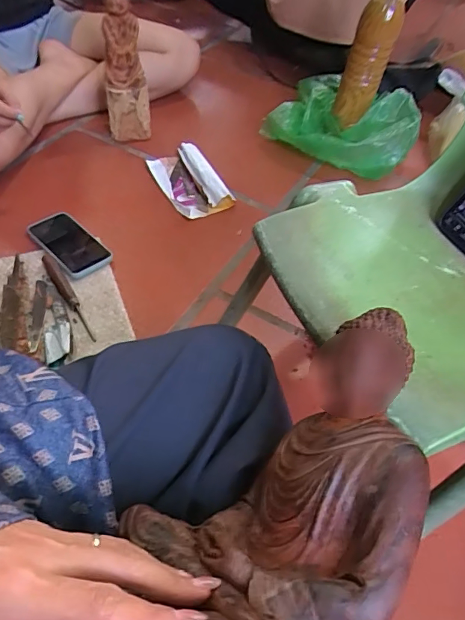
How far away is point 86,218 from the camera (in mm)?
821

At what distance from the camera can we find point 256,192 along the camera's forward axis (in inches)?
41.45

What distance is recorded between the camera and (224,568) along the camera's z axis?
0.844 ft

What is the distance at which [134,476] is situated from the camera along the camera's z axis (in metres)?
0.349

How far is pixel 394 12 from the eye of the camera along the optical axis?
2.775ft

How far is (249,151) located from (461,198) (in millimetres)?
608

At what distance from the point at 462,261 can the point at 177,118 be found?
30.37 inches

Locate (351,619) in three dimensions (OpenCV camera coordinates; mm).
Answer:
(59, 154, 234)

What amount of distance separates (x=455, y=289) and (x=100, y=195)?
652mm

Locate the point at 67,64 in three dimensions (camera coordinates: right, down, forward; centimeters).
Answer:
(-35.0, -51.9, 94.9)

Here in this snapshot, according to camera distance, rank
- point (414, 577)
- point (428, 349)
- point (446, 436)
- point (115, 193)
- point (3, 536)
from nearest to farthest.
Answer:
point (3, 536) < point (446, 436) < point (428, 349) < point (414, 577) < point (115, 193)

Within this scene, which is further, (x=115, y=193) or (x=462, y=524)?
(x=115, y=193)

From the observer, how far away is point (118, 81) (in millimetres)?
892

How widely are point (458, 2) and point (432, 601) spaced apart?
5.761ft

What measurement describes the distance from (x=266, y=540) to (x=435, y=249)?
1.114 ft

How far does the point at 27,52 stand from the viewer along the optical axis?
3.042 feet

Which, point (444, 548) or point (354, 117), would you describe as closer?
point (444, 548)

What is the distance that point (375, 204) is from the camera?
0.502 meters

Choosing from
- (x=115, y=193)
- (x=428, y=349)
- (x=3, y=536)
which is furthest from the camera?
(x=115, y=193)

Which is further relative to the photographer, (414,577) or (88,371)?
(414,577)

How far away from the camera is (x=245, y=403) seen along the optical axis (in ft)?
1.291

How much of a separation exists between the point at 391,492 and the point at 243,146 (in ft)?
2.896

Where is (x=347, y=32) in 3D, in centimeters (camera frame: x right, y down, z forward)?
(33.6, -81.3, 135.2)
